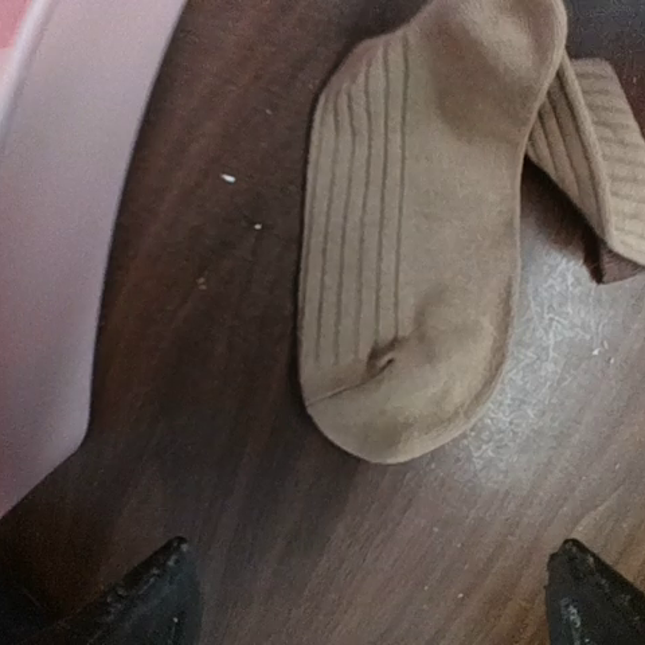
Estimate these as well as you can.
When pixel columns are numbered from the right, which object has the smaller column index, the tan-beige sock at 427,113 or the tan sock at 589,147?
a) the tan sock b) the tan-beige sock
a
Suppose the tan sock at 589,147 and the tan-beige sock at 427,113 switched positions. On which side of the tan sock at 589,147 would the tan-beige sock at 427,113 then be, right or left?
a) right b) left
a
